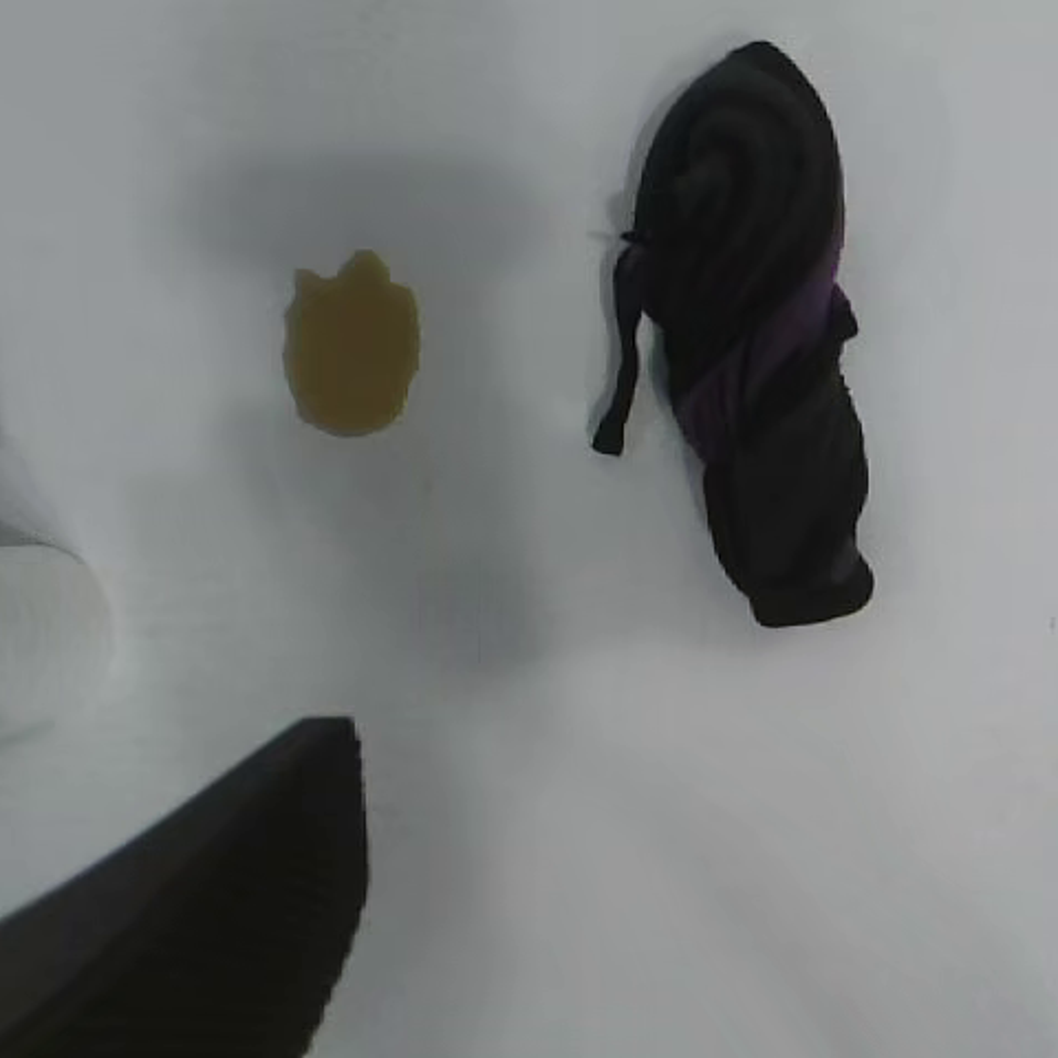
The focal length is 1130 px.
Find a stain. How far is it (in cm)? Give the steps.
Position in the image: (351, 344)
Edge pixels: (351, 254), (351, 435)
Size in the image = 435 - 254 = 181 px
Actual size: about 4.7 cm
Distance = focal length * actual size / size in the image = 1130 * 4.7 / 181 = 29.3 cm
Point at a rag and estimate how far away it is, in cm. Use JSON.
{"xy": [763, 375], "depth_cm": 24.9}
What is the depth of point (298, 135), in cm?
30.1
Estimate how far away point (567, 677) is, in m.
0.284
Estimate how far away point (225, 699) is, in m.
0.307
